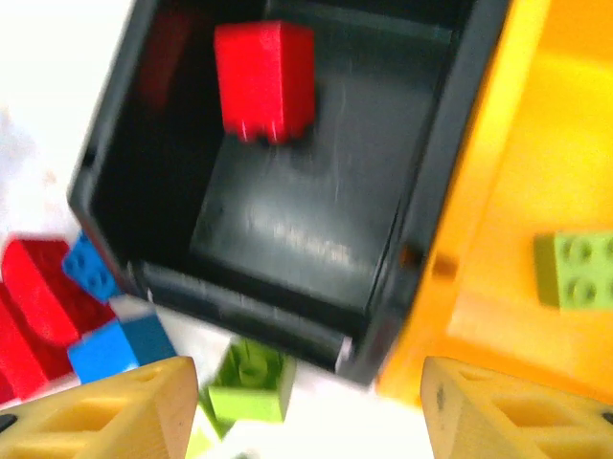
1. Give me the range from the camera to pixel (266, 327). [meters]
Somewhere near 0.155 m.
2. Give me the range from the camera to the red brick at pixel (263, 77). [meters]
Somewhere near 0.151 m.
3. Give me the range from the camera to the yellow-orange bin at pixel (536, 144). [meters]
Somewhere near 0.175 m.
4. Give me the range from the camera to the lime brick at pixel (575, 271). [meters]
Somewhere near 0.149 m.
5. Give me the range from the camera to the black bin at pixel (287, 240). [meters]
Somewhere near 0.193 m.
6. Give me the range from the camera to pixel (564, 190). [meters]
Somewhere near 0.172 m.
